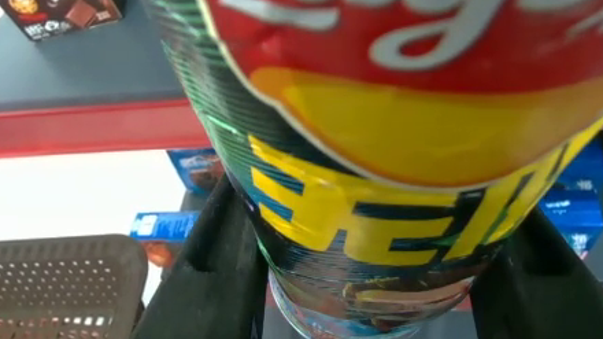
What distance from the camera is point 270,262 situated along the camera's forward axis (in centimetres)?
8.8

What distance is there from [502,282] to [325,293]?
3.2 centimetres

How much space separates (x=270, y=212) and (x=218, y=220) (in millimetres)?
25

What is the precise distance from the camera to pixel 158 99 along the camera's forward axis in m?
0.335

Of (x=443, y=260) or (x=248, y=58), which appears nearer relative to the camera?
(x=248, y=58)

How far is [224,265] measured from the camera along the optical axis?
0.082 m

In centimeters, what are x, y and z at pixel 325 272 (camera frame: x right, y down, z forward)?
(0.4, 1.8, 7.7)

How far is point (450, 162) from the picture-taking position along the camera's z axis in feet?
0.168

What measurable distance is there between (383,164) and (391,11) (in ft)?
0.065

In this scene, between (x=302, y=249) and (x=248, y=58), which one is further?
(x=302, y=249)

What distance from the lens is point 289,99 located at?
0.048 meters

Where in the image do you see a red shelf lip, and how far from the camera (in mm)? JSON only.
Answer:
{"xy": [63, 128], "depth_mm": 359}

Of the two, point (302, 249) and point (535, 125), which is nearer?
point (535, 125)

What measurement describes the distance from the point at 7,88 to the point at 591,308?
0.421 meters

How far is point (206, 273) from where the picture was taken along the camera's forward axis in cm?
8.0

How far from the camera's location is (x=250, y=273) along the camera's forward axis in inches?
3.17

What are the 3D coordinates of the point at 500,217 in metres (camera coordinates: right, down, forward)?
(0.029, 0.007, 0.064)

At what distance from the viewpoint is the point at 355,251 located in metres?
0.069
